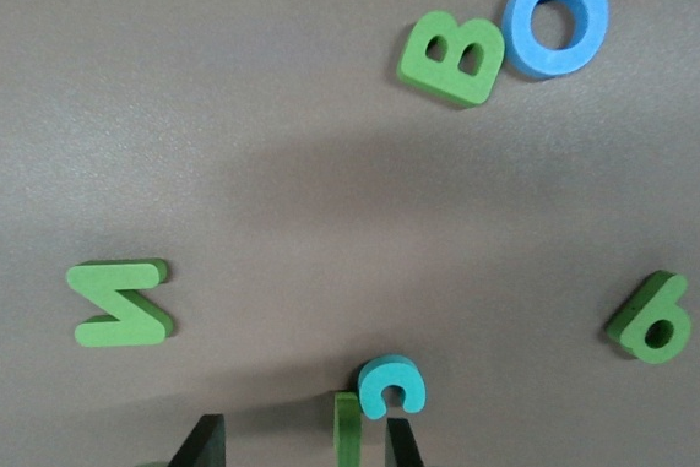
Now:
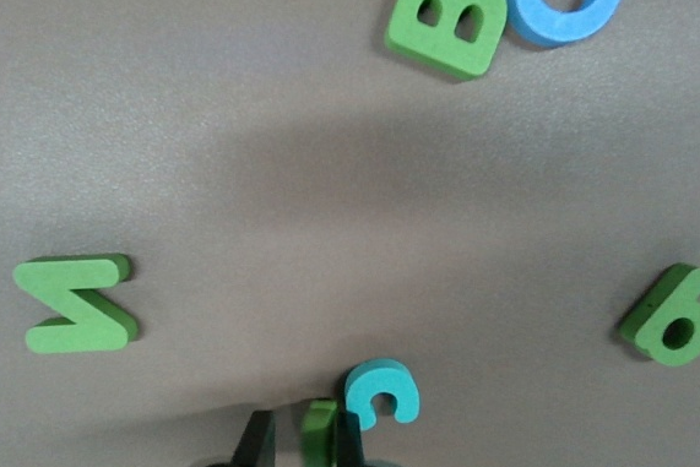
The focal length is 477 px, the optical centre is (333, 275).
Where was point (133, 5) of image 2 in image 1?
[176, 41]
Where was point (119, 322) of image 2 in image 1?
[158, 320]
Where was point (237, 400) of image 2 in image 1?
[260, 391]
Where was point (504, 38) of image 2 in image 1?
[502, 71]
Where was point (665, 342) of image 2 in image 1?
[647, 342]
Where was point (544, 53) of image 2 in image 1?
[538, 84]
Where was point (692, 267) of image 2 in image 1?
[671, 274]
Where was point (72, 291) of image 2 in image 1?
[118, 291]
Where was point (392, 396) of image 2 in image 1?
[401, 389]
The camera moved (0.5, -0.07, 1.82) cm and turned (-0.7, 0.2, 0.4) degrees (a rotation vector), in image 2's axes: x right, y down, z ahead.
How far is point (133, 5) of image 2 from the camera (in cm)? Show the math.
Match in image 1: (176, 41)
Lens distortion: small
Without the rotation = (176, 41) rotated by (0.7, -0.2, -0.4) degrees = (172, 35)
Shift in x = 172 − 133 = 39 px
Pixels from centre = 172 − 333 = -161 px
Depth = (focal length × move right − pixels from centre × move ahead) / shift = (477 × 0.5 − (-161) × 1.82) / 39 = (238.5 − (-293.02)) / 39 = 531.52 / 39 = 13.6 cm
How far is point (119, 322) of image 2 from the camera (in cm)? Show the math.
Match in image 1: (158, 320)
Lens distortion: small
Without the rotation = (158, 320) rotated by (0.7, -0.2, -0.4) degrees = (157, 315)
Shift in x = 157 − 119 = 38 px
Pixels from centre = 157 − 333 = -176 px
Depth = (focal length × move right − pixels from centre × move ahead) / shift = (477 × 0.5 − (-176) × 1.82) / 38 = (238.5 − (-320.32)) / 38 = 558.82 / 38 = 14.7 cm
